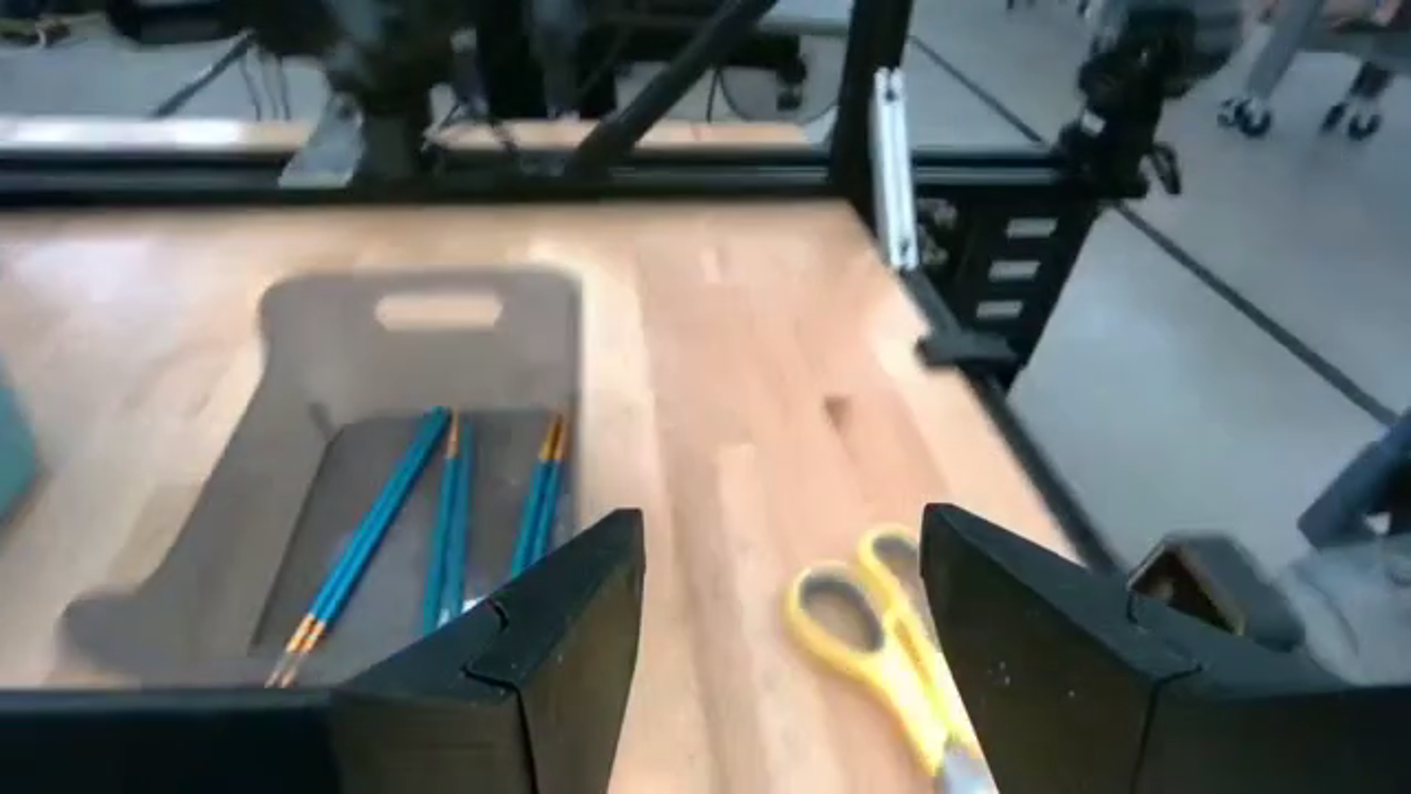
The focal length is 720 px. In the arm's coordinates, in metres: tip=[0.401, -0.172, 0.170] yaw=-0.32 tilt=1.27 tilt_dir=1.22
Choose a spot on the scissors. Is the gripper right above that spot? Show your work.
Scissors: pixel (882, 649)
Where the gripper would land: below the image
Offset right in the image ≈ 0.071 m
Offset up in the image ≈ 0.088 m
Image right, in the arm's axes = (cos(yaw), sin(yaw)) = (cos(-0.32), sin(-0.32)) = (0.949, -0.315)
Image up, in the arm's axes = (-sin(yaw), cos(yaw)) = (0.315, 0.949)
Move = offset right × image right + offset up × image up = 0.071 × (0.949, -0.315) + 0.088 × (0.315, 0.949) = (0.095, 0.061) m
Goal = tip + move = (0.401, -0.172) + (0.095, 0.061) = (0.496, -0.111) m
Length of the move = √(0.095² + 0.061²) = 0.113 m
Lined up (within 0.02 m)? 0.113 ≥ 0.02, so no
